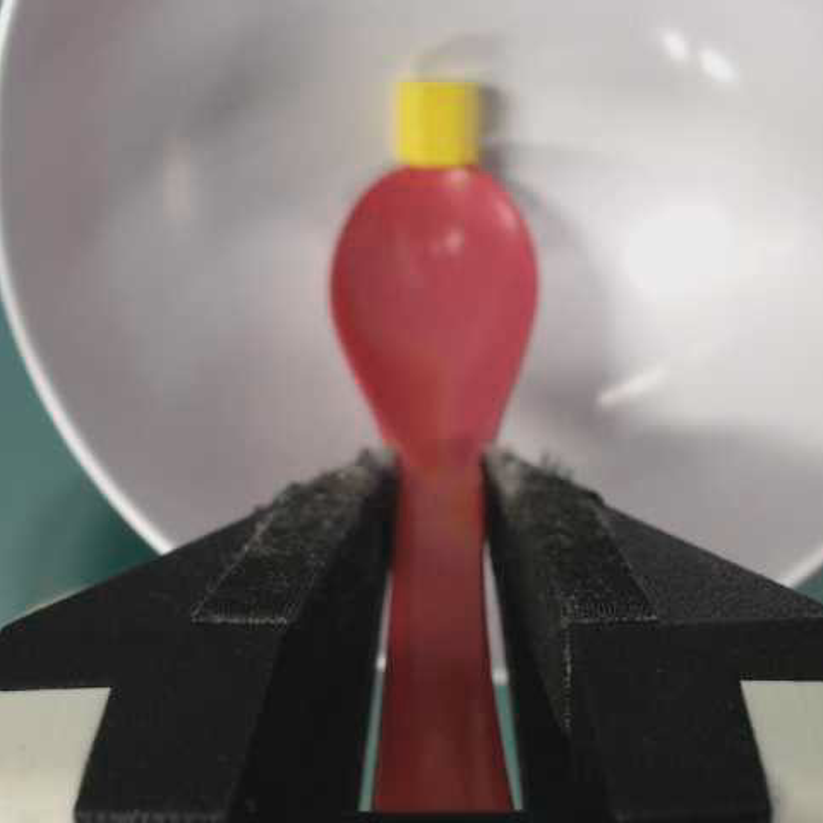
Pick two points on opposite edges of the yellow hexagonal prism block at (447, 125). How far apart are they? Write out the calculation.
Real size ≈ 1.6 cm
Edges: (393, 125), (480, 125)
Size in pixels = 480 - 393 = 87 px
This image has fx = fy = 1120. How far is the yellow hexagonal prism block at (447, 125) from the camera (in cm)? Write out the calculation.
Depth = focal length × real size / size in pixels = 1120 × 1.6 / 87 = 20.6 cm
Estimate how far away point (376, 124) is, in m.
0.220
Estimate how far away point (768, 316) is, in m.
0.212
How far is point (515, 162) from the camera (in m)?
0.224
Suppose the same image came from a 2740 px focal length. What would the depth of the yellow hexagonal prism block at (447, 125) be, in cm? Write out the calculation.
Depth = focal length × real size / size in pixels = 2740 × 1.6 / 87 = 50.4 cm
